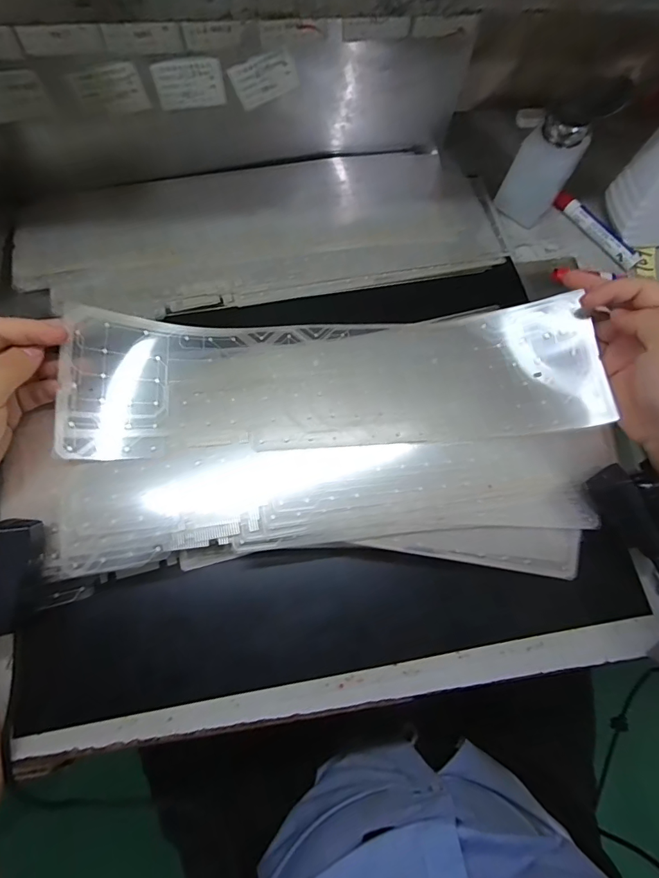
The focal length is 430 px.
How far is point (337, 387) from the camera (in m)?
0.314
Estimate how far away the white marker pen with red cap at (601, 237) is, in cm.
46.6
